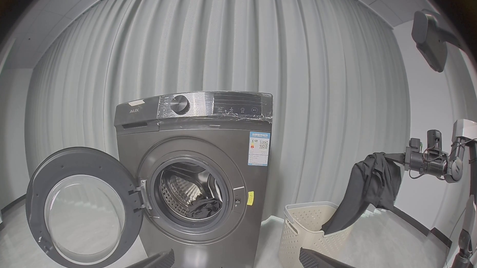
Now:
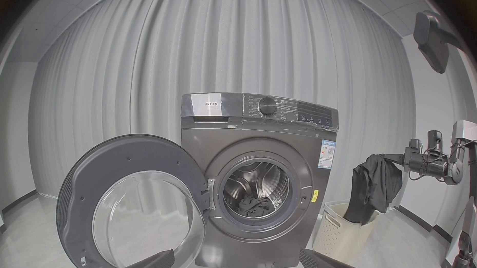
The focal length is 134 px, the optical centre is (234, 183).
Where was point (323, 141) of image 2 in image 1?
[252, 133]
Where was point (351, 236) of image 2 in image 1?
[312, 244]
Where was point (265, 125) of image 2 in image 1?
[180, 124]
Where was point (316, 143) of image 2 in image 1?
[243, 137]
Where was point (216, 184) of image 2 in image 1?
[147, 185]
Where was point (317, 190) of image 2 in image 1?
[251, 192]
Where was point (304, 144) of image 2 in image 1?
[225, 139]
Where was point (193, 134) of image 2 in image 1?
[123, 140]
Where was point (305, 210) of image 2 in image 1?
[242, 214]
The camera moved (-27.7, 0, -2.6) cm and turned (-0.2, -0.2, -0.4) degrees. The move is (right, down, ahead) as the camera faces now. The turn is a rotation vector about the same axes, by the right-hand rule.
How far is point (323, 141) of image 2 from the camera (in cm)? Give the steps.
Same point in image 1: (252, 133)
Lens distortion: too large to triangulate
Depth by eye ≈ 43.3 cm
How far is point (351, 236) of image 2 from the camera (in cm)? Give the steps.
Same point in image 1: (312, 244)
Lens distortion: too large to triangulate
Depth by eye ≈ 54.9 cm
